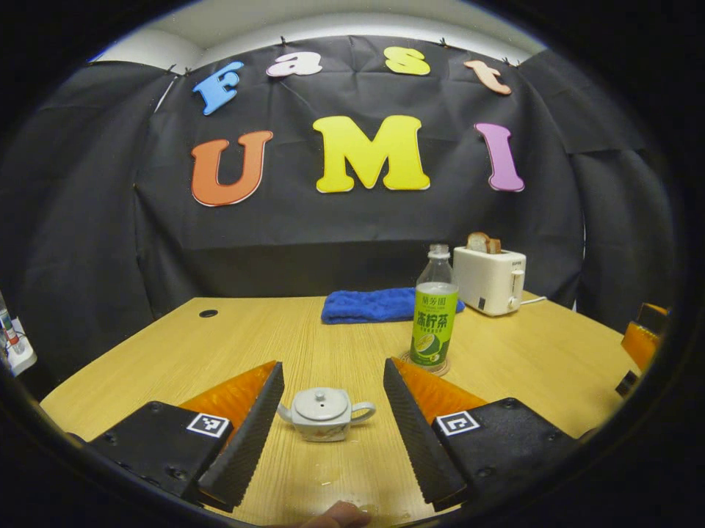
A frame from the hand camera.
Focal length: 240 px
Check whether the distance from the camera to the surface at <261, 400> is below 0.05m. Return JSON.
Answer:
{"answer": false}
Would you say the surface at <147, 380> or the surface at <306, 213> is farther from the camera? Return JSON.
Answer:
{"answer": "surface at <306, 213>"}
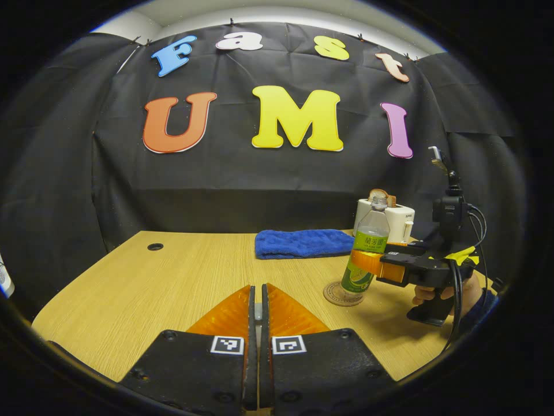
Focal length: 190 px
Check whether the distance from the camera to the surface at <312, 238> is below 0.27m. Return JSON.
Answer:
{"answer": false}
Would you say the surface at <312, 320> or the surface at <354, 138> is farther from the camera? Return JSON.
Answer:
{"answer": "surface at <354, 138>"}
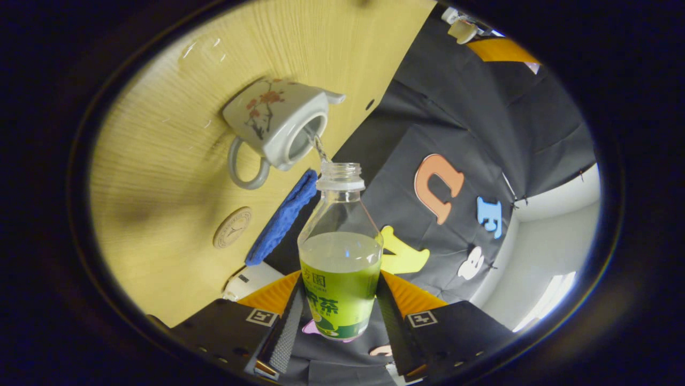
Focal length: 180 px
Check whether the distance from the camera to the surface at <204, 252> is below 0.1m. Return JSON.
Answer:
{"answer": false}
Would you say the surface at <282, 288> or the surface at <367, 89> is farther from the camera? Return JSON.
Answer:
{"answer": "surface at <367, 89>"}
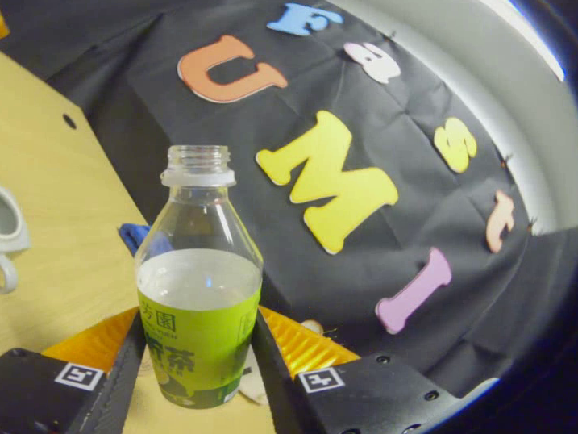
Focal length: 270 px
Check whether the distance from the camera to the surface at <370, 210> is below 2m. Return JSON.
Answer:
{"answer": true}
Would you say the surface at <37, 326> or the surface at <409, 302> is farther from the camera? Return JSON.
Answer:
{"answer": "surface at <409, 302>"}
